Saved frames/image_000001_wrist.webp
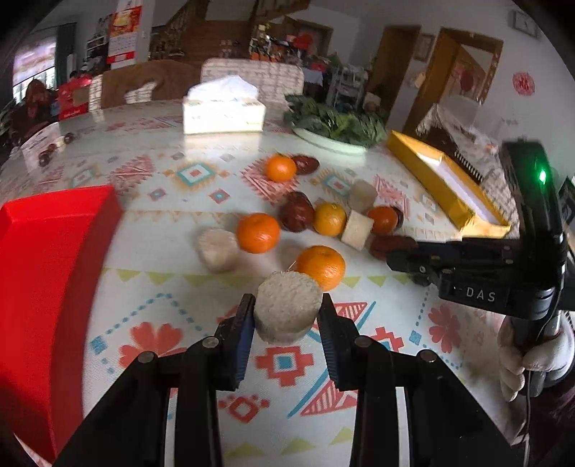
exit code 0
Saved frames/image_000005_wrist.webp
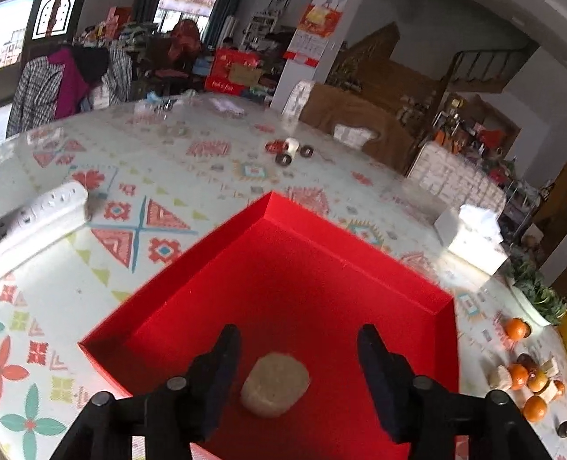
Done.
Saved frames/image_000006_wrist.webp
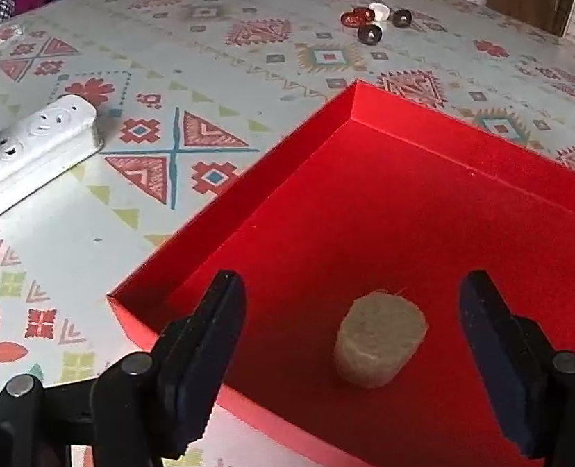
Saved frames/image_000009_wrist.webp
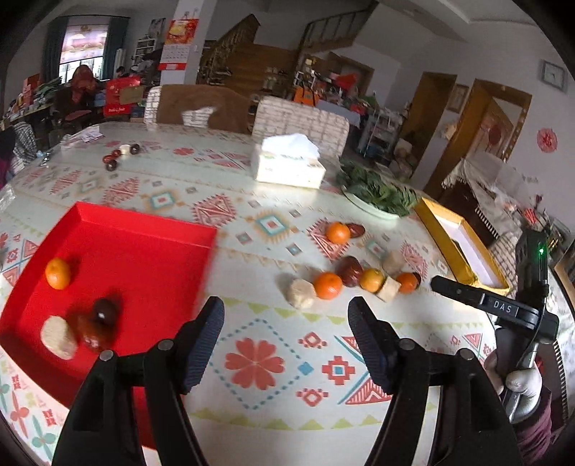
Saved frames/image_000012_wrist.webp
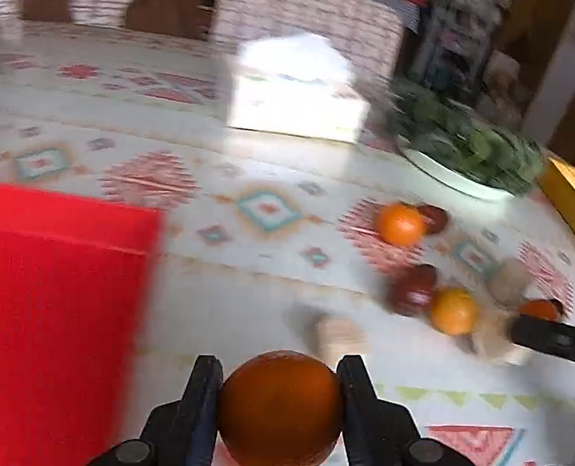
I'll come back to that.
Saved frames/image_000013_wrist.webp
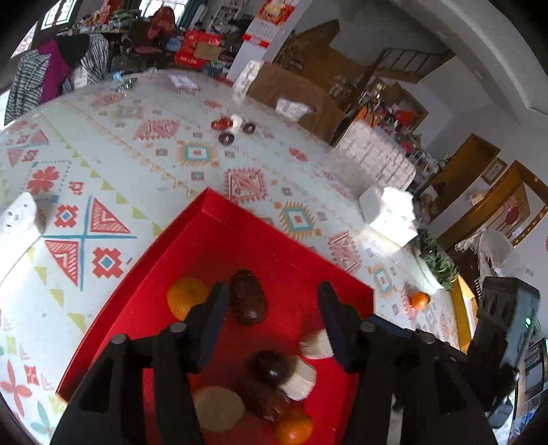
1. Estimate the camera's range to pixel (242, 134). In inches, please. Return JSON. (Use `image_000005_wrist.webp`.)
{"value_in": 21}
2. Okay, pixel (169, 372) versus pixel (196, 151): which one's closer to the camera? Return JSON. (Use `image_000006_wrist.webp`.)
{"value": "pixel (169, 372)"}
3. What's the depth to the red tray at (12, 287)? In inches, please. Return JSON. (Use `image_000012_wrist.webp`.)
{"value_in": 8}
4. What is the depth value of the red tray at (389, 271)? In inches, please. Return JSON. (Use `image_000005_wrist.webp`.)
{"value_in": 11}
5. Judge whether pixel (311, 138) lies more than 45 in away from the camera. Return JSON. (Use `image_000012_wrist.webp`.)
{"value": false}
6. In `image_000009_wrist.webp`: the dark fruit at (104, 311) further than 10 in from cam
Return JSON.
{"value": false}
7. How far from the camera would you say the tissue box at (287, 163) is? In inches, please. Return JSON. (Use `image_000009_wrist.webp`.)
{"value_in": 16}
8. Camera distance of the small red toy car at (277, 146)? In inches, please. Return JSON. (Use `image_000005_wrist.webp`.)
{"value_in": 19}
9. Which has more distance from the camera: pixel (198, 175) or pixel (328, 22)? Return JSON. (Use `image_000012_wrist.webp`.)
{"value": "pixel (328, 22)"}
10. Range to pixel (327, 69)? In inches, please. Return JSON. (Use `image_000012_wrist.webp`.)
{"value_in": 18}
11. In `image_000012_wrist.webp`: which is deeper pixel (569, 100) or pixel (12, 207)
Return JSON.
{"value": "pixel (569, 100)"}
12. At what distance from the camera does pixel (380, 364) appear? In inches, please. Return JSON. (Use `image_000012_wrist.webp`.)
{"value_in": 10}
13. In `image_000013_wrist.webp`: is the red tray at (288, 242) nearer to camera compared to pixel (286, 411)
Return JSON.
{"value": false}
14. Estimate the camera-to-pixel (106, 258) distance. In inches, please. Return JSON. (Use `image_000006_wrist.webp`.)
{"value_in": 9}
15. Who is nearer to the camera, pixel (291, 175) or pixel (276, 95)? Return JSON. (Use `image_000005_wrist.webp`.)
{"value": "pixel (291, 175)"}
